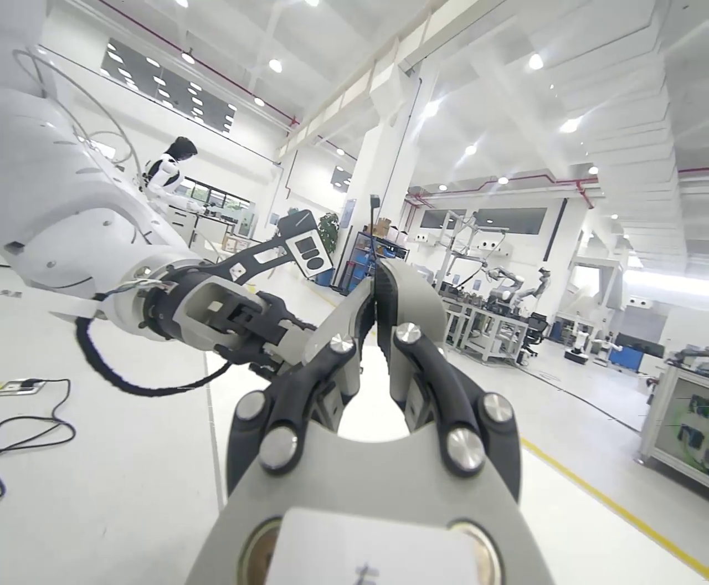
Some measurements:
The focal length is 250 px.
> I want the one farther from the camera, the point at (623, 21) or the point at (135, 14).
point at (135, 14)
> Is the point at (513, 203) nearer to the camera than the point at (231, 244), or the other way round?
point at (231, 244)
> how far away is the point at (498, 131) from the camera in this shot
In cm, please.
519
> How do the point at (596, 213) and the point at (189, 218) compare, which is closer to the camera?
point at (189, 218)
